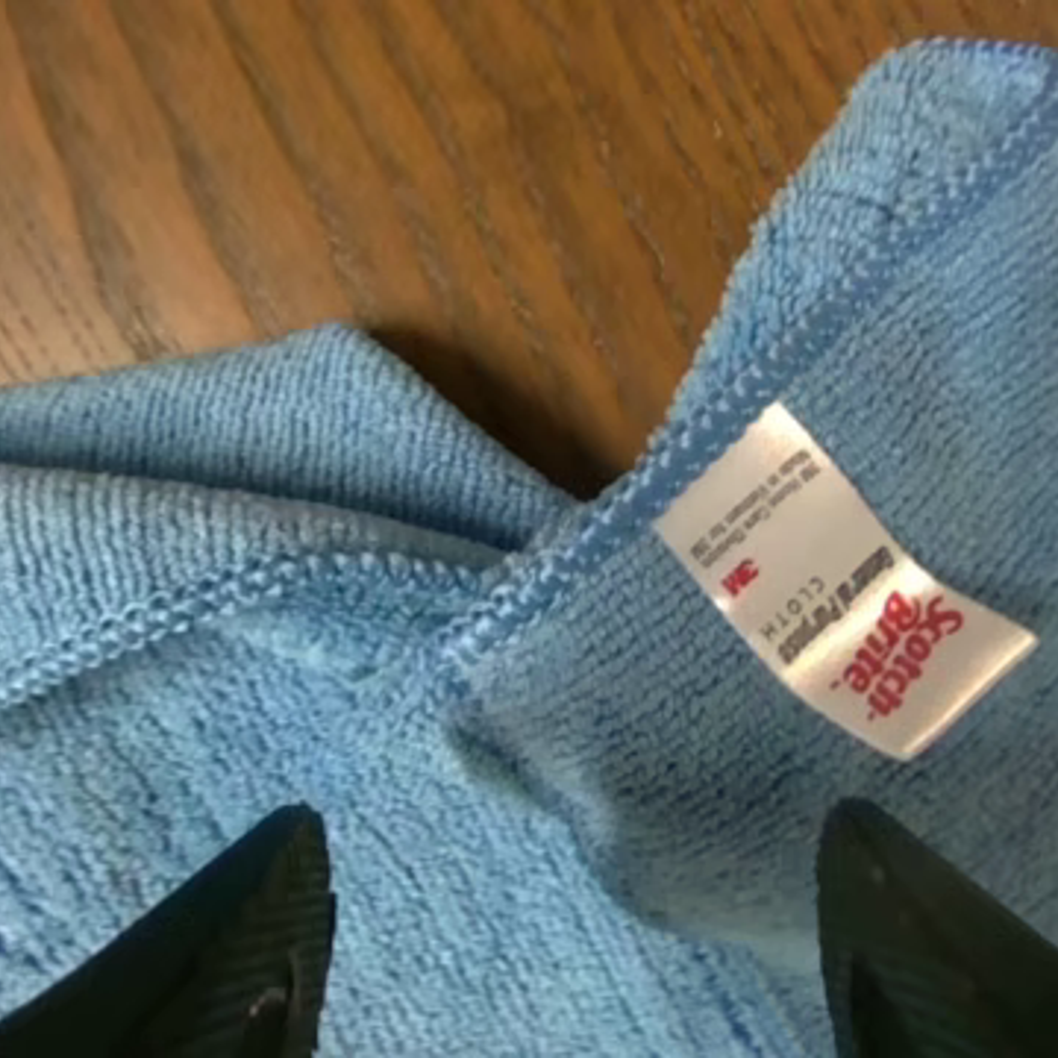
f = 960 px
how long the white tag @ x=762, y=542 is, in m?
0.044 m.
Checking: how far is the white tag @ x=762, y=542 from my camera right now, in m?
0.121 m.
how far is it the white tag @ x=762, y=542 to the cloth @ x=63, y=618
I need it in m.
0.085 m.
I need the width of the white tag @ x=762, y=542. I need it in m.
0.023 m.
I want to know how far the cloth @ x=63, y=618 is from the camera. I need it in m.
0.111 m.
